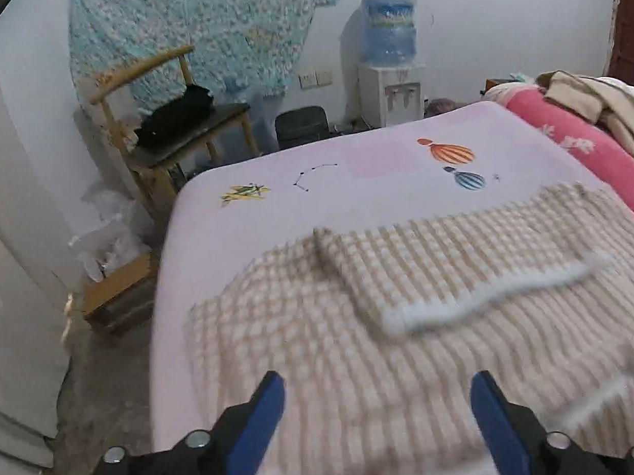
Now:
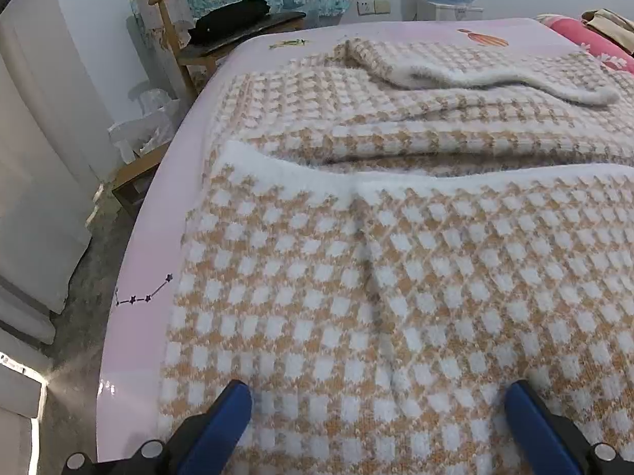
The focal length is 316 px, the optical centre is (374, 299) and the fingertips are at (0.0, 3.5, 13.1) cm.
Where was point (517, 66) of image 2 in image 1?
[506, 265]
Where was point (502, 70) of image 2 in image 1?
[493, 287]
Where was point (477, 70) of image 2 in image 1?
[468, 289]
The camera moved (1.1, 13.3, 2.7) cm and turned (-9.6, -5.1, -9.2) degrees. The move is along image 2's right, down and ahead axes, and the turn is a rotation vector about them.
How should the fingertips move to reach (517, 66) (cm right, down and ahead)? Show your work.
In image 1: (506, 265)
Lens distortion: too large to triangulate
Depth ~ 17.0 cm
Right of the camera ~ 10.7 cm
Down from the camera ~ -17.5 cm
From the fingertips = (right, down, depth) - fingertips = (10.7, -17.5, 17.0) - (0.0, 3.5, 13.1) = (10.7, -21.0, 3.9) cm
Is that point where the fingertips would close? no
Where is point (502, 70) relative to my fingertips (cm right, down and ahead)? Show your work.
In image 1: (493, 287)
Lens distortion: too large to triangulate
Depth ~ 16.5 cm
Right of the camera ~ 9.0 cm
Down from the camera ~ -16.1 cm
From the fingertips = (right, down, depth) - fingertips = (9.0, -16.1, 16.5) - (0.0, 3.5, 13.1) = (9.0, -19.6, 3.4) cm
Is that point where the fingertips would close? no
